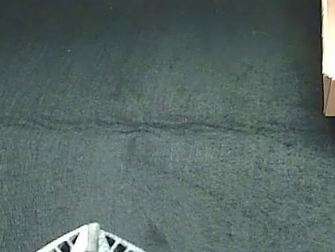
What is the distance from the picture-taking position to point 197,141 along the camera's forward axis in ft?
1.21

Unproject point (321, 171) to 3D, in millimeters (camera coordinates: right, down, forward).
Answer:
(112, 34, 341)

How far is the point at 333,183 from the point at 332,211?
23 mm

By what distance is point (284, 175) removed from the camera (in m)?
0.34

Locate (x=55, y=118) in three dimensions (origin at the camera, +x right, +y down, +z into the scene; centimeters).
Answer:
(-10.1, -0.7, 40.6)

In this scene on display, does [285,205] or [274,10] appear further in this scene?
[274,10]

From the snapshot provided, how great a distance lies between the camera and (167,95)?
0.41 metres

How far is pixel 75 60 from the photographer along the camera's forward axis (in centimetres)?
45.3

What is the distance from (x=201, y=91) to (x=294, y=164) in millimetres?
104

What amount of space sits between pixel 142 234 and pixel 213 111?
12.5 centimetres

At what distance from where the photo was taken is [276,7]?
0.47m

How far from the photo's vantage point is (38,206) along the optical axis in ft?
1.15

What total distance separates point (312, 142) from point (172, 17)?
0.653 feet

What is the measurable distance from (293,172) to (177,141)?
92mm

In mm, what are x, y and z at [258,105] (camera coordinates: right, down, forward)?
(75, -17, 387)

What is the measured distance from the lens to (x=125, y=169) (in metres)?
0.36

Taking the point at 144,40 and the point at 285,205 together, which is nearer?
the point at 285,205

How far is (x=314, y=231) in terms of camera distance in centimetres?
31.1

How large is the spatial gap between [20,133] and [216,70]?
18.5cm

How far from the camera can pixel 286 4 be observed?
1.529 ft
